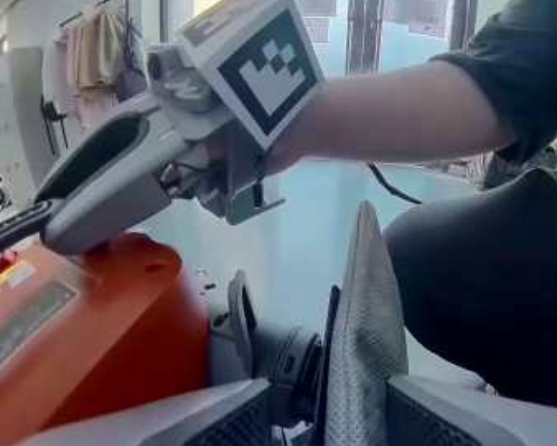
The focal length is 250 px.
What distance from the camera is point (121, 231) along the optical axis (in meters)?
0.141

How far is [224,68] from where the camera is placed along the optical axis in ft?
0.378

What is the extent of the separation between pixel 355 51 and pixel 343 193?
1.244 m

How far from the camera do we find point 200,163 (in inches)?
5.83

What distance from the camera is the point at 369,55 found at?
1722mm

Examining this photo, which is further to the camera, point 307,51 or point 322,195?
point 322,195

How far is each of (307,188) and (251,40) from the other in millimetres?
1438

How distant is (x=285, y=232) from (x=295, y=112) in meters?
0.927

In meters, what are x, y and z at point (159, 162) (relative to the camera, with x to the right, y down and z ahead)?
(-0.065, -0.034, 0.134)

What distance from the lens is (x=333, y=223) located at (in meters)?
1.136

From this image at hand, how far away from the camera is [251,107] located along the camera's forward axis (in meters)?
0.135

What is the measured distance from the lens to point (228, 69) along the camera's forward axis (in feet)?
0.382

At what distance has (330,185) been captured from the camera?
1571mm

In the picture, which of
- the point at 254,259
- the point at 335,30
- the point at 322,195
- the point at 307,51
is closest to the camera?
the point at 307,51

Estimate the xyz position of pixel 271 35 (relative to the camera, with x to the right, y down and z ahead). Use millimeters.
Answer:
(-7, -98, 118)

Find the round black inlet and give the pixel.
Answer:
(284, 357)

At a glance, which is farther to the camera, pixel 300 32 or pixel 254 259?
pixel 254 259

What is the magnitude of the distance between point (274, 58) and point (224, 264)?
835mm
